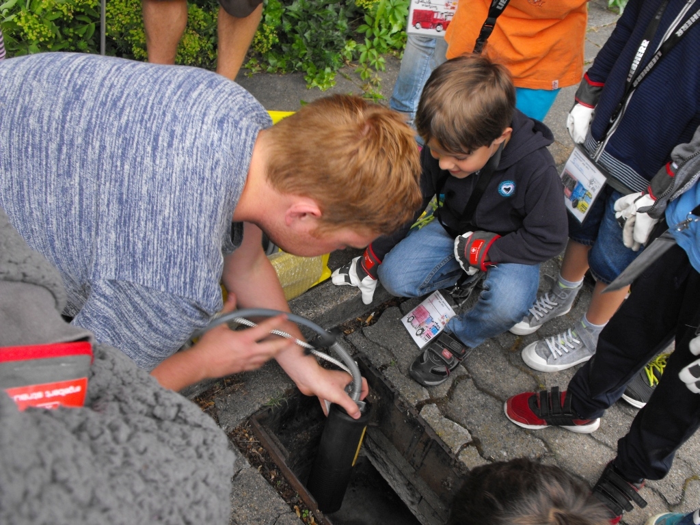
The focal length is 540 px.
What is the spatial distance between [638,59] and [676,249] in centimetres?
75

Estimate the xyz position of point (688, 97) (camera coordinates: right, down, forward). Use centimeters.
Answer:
(116, -57, 186)

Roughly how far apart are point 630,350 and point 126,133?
1856mm

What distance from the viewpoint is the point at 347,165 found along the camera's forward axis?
1.31 metres

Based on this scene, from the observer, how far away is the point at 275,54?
3.81 metres

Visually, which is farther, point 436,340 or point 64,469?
point 436,340

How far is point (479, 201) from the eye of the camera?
93.4 inches

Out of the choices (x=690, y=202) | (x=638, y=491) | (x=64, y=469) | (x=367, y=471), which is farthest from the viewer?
(x=367, y=471)

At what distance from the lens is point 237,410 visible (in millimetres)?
2246

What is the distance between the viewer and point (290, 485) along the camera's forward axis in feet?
6.72

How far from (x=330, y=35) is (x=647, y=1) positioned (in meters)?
2.34

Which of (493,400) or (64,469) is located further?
(493,400)

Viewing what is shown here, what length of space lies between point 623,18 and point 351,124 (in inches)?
60.1

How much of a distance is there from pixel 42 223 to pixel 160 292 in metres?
0.35

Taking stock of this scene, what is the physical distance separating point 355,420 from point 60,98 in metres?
1.41

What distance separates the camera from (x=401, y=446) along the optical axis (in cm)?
248

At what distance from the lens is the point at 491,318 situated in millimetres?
2439

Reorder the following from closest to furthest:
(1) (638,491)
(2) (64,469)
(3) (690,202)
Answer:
(2) (64,469) < (3) (690,202) < (1) (638,491)

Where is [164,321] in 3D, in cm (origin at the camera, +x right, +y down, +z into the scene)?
(-43, 14, 125)

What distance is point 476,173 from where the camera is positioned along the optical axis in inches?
91.2

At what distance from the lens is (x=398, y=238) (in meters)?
2.67

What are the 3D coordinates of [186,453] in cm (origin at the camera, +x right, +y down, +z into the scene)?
(-18, 21, 59)

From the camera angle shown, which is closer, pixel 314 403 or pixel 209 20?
pixel 314 403
